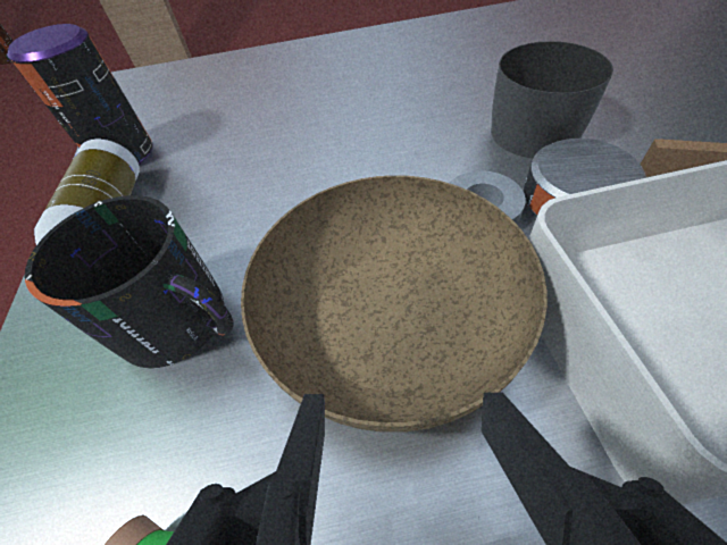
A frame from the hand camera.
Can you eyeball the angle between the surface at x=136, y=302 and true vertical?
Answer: ~0 degrees
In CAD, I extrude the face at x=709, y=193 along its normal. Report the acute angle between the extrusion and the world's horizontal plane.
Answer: ~0 degrees
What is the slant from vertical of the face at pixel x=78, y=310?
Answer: ~2 degrees
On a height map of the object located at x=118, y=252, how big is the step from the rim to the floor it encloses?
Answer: ~80 millimetres
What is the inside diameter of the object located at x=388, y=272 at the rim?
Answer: ~178 millimetres
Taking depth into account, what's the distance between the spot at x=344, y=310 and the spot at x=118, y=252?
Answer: ~170 millimetres
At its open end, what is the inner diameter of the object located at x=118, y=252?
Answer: ~79 millimetres
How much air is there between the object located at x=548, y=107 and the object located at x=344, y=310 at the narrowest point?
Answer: ~125 millimetres
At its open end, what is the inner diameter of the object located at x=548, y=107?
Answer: ~92 millimetres
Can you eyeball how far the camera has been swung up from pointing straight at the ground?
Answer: ~37 degrees
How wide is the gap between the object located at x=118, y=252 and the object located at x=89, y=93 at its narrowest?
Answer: ~168 millimetres
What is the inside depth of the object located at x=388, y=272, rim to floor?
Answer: ~52 millimetres
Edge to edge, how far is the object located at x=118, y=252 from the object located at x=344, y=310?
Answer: ~11 millimetres
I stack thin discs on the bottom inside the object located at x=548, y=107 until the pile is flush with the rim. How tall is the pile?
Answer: ~65 millimetres
